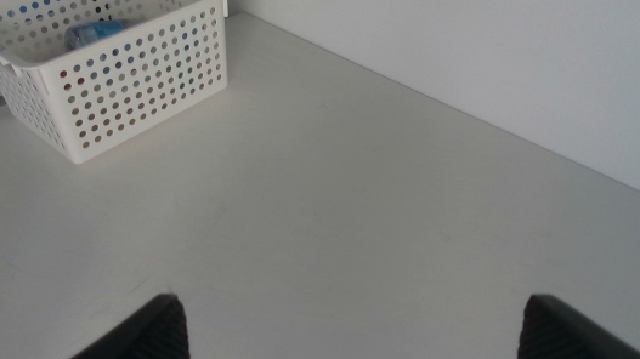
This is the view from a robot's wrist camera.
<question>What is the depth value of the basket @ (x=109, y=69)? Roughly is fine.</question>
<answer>0.61 metres</answer>
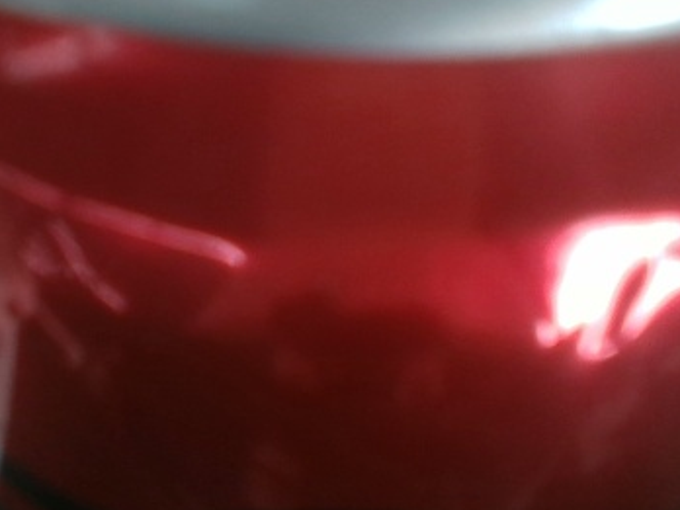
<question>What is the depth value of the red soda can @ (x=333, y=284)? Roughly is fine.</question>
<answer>0.18 metres</answer>
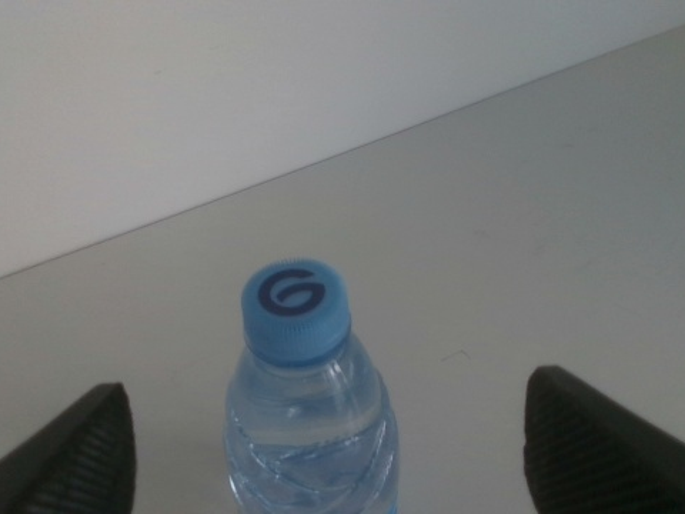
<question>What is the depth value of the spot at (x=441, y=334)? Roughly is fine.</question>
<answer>0.39 metres</answer>
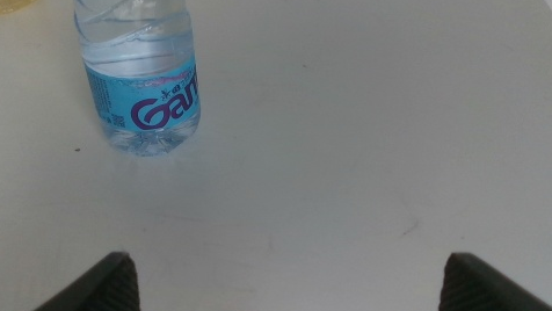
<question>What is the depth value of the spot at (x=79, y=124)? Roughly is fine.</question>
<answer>0.36 metres</answer>
